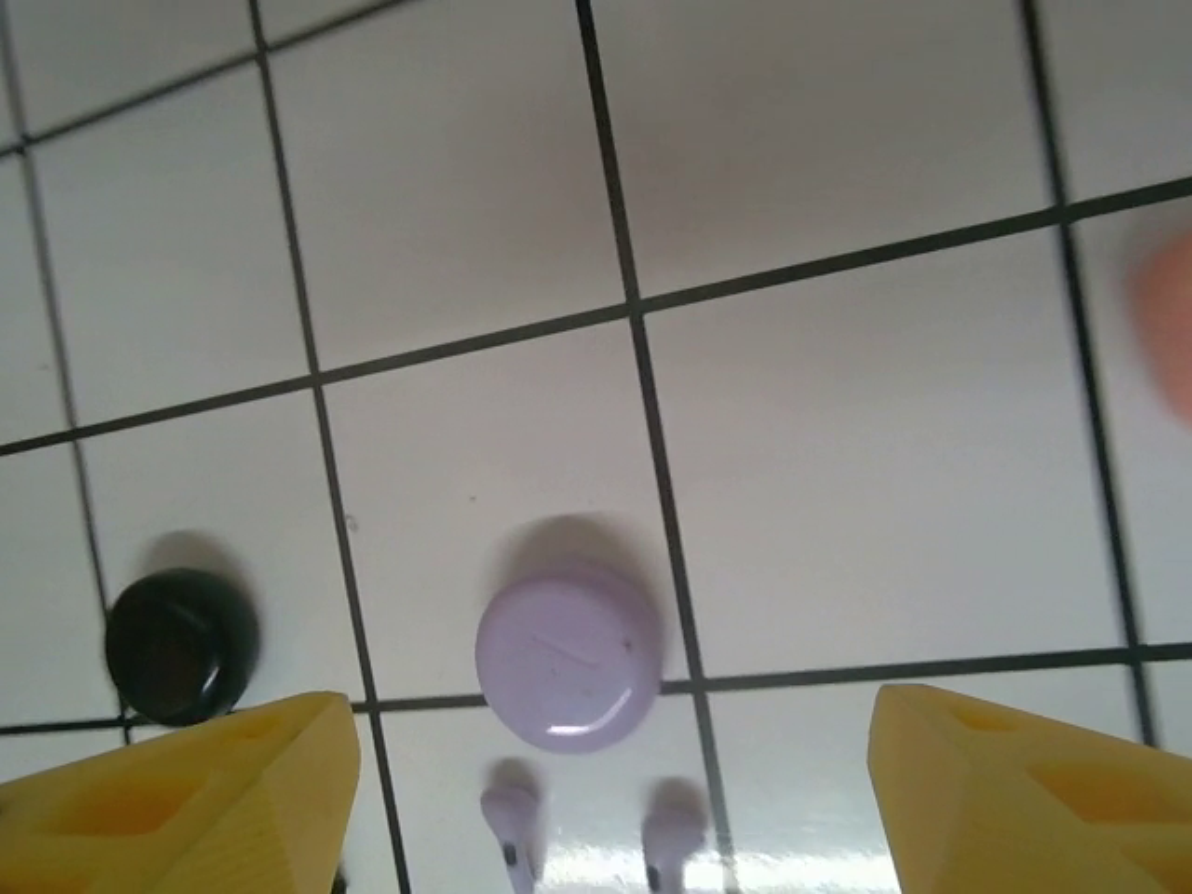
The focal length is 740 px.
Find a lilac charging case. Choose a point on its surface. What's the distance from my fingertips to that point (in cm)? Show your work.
Where the fingertips would meet: at (611, 726), depth ~ 9.3 cm
Lilac charging case: at (568, 641), depth ~ 18.1 cm
Forward = object depth - fingertip depth = 18.1 - 9.3 = 8.8 cm
Right of the fingertips ~ -0.9 cm
Down from the fingertips ~ 1.1 cm
Distance = sqrt(forward**2 + right**2 + down**2) = sqrt(8.8**2 + (-0.9)**2 + 1.1**2) = 8.9 cm
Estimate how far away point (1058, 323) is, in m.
0.164
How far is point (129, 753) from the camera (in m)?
0.073
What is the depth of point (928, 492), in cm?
17.4
